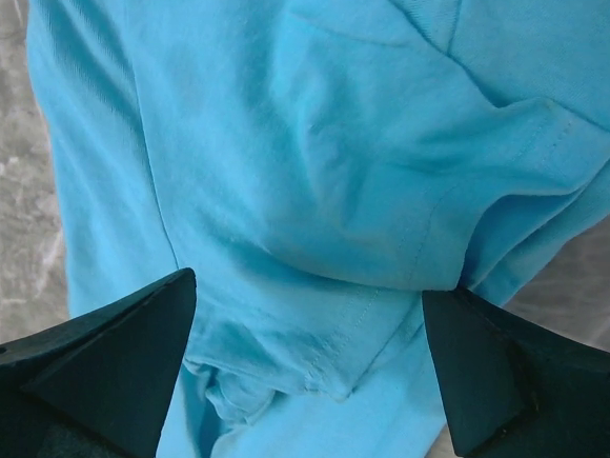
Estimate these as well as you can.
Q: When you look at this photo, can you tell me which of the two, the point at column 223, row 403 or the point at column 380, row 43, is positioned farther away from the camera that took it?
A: the point at column 223, row 403
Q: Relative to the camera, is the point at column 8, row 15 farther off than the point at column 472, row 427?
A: yes
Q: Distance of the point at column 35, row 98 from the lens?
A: 7.9 inches
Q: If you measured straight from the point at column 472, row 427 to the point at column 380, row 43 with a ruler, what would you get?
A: 4.2 inches
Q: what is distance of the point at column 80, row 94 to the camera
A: 6.6 inches
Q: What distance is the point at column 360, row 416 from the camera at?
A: 7.5 inches
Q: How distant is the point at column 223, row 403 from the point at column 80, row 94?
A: 6.2 inches
